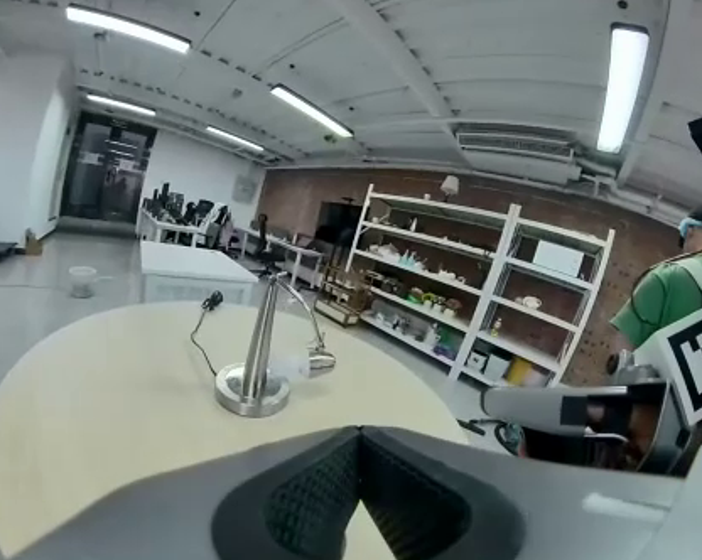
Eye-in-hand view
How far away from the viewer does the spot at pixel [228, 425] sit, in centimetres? The spot at pixel [228, 425] is at a depth of 37.1 centimetres.
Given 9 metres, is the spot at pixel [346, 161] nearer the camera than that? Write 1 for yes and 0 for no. 1
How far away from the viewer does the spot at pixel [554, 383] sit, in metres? The spot at pixel [554, 383] appears at a camera distance of 1.965 metres.
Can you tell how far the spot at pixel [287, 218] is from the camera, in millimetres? In camera coordinates, the spot at pixel [287, 218] has a depth of 5950 millimetres.
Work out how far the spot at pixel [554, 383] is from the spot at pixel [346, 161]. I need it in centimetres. Between the spot at pixel [554, 383] and the spot at pixel [346, 161], the distance is 502.1 centimetres.
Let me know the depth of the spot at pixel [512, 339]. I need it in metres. The spot at pixel [512, 339] lies at roughly 2.715 metres from the camera.
